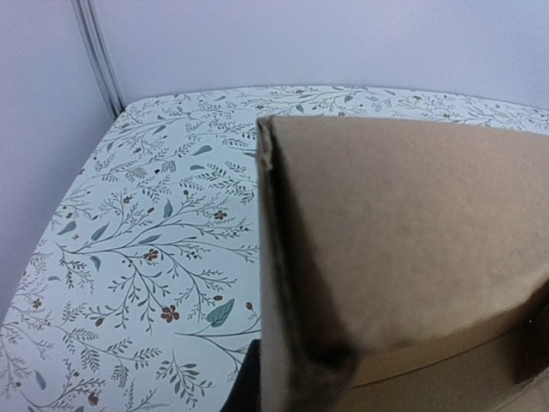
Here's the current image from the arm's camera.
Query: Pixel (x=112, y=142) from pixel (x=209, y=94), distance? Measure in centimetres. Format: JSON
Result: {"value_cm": 21.2}
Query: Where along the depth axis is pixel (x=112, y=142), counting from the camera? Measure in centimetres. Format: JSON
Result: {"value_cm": 46.3}
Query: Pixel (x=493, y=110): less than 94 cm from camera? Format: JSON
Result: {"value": true}
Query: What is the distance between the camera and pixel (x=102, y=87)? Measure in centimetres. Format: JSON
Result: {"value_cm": 52.9}
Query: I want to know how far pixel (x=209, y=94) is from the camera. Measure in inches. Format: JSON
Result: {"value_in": 21.7}
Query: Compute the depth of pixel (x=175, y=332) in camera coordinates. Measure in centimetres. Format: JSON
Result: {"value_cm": 24.0}
